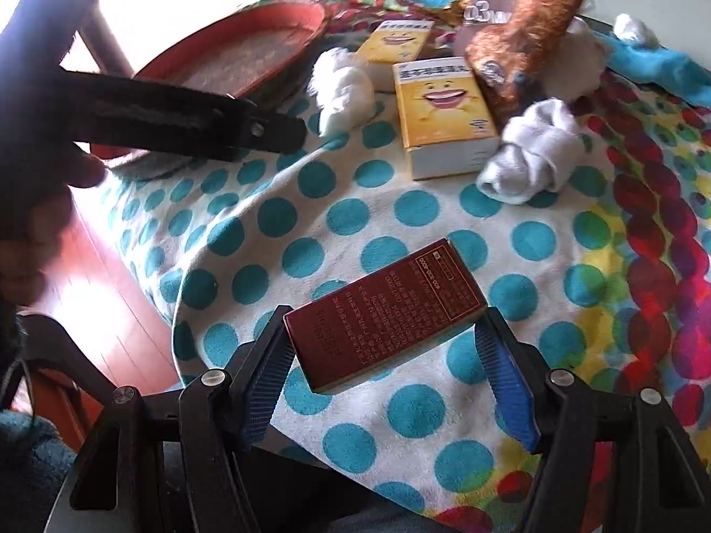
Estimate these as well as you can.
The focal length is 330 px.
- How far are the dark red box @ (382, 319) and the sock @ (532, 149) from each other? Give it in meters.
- Roughly 0.117 m in a straight line.
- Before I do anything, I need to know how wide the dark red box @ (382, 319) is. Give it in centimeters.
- 2.8 cm or so.
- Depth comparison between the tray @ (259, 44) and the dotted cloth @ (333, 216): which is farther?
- The tray.
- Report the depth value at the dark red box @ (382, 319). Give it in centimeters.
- 9.8 cm, roughly.
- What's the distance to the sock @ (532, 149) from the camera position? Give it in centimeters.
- Around 15.5 cm.
